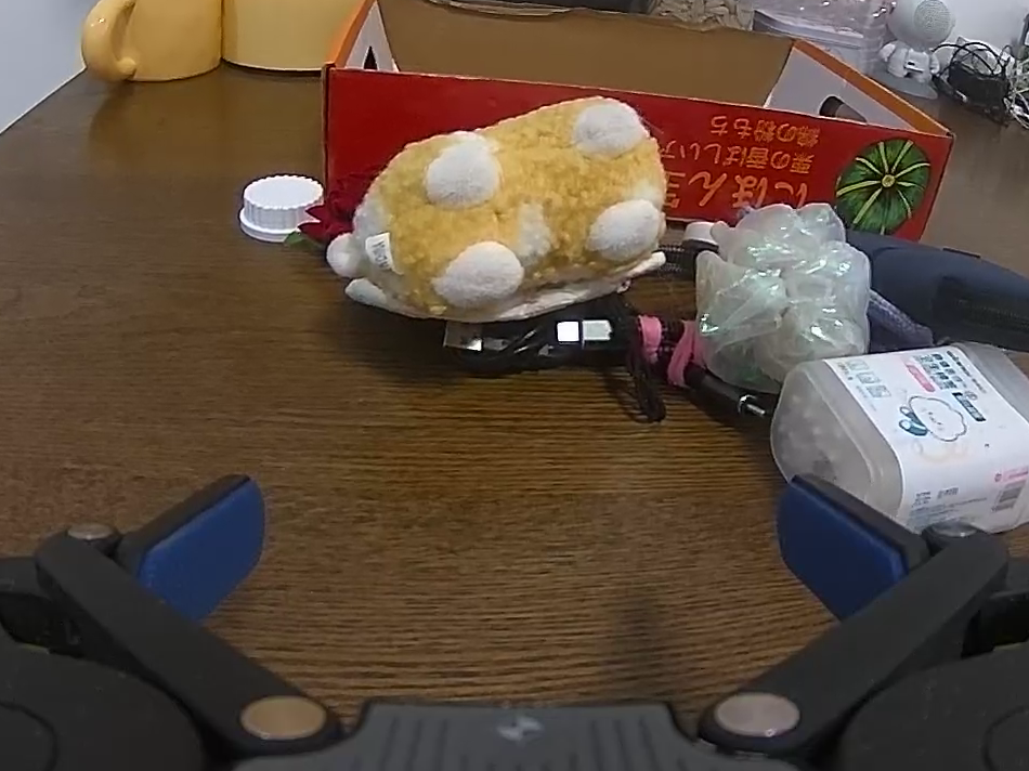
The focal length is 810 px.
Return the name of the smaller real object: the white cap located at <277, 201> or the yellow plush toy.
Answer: The white cap.
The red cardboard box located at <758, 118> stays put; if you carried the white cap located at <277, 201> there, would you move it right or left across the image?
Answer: Right.
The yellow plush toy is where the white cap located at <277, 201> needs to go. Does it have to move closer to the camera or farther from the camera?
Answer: Closer.
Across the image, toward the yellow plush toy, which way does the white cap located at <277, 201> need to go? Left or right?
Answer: Right.
